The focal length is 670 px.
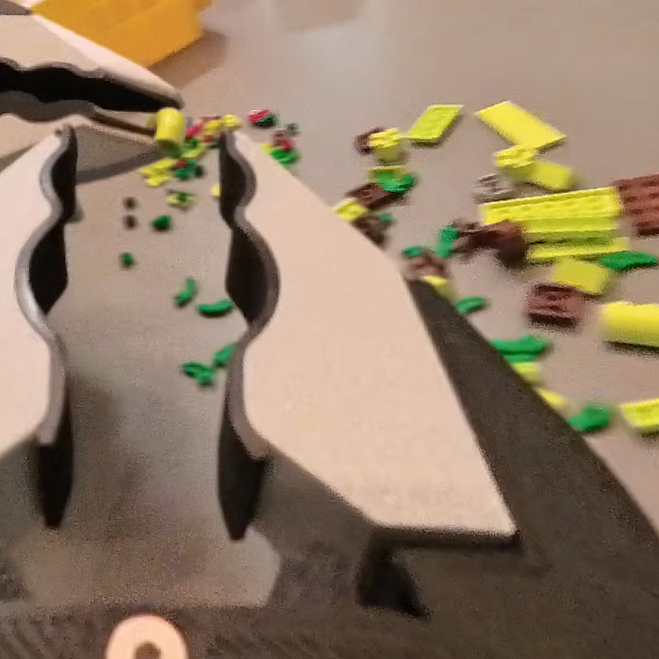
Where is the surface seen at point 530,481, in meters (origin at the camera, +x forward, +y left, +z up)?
(0.079, -0.018, -0.014)

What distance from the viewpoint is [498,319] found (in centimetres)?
27.7

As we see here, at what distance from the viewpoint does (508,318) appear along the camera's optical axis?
0.910 feet

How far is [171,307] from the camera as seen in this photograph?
0.326 metres

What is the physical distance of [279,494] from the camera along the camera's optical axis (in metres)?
0.076

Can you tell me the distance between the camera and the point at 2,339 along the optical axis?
0.076 meters

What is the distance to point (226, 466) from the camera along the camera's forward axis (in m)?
0.082

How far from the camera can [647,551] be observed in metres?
0.076

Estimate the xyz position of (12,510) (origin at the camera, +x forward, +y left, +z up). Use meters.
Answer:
(0.069, 0.033, -0.019)

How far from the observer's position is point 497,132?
1.190ft

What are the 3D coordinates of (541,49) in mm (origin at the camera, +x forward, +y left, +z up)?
(412, -119, 165)

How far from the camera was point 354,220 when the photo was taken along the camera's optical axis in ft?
1.079
